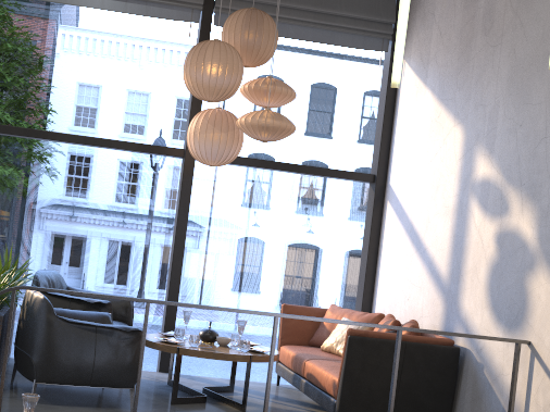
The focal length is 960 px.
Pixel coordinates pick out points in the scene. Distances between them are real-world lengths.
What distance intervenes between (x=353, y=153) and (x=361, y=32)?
1786 centimetres

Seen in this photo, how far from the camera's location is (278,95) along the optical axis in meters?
7.81

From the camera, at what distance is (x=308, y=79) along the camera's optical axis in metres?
26.7

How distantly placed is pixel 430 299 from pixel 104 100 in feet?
62.7

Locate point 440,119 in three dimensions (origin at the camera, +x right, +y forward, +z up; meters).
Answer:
(1.35, 7.96, 0.71)

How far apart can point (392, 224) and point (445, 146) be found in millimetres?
1224

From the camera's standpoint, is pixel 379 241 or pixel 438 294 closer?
pixel 438 294

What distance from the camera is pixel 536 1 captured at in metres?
6.52

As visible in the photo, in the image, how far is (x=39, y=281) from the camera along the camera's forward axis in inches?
305

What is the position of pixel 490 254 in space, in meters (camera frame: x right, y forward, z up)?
(1.48, 6.71, -0.34)

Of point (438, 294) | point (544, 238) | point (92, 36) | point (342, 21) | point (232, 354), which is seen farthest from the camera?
point (92, 36)

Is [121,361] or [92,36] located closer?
[121,361]

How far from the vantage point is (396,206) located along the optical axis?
8761 mm

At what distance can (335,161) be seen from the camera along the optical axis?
2678 centimetres

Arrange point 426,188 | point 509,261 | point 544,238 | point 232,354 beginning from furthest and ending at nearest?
1. point 426,188
2. point 232,354
3. point 509,261
4. point 544,238

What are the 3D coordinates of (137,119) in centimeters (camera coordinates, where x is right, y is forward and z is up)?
(-370, 2577, 234)

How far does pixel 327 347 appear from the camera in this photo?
26.9 ft

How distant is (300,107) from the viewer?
2660 centimetres

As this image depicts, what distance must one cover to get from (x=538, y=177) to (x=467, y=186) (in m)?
1.10

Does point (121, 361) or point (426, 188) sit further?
point (426, 188)

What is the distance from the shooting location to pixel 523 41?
6.64 m

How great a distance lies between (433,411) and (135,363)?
2.13 metres

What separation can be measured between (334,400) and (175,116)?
19.7 m
